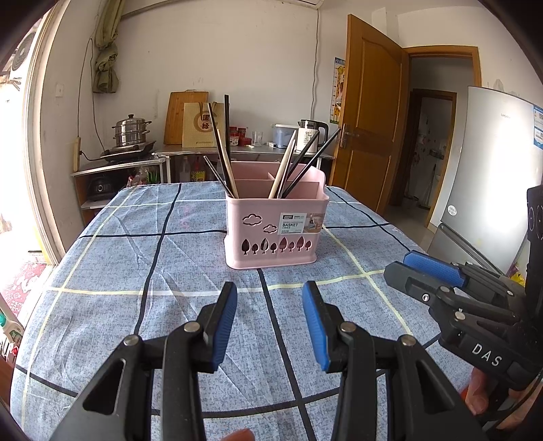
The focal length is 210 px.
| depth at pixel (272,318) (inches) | 9.1 |
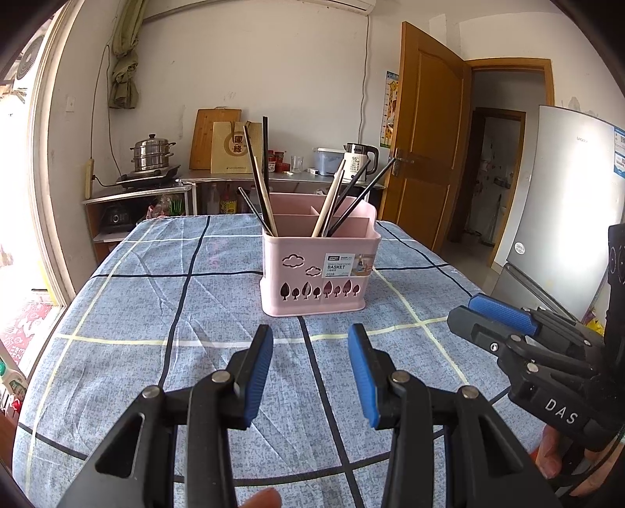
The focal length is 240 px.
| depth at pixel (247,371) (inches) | 3.2 |
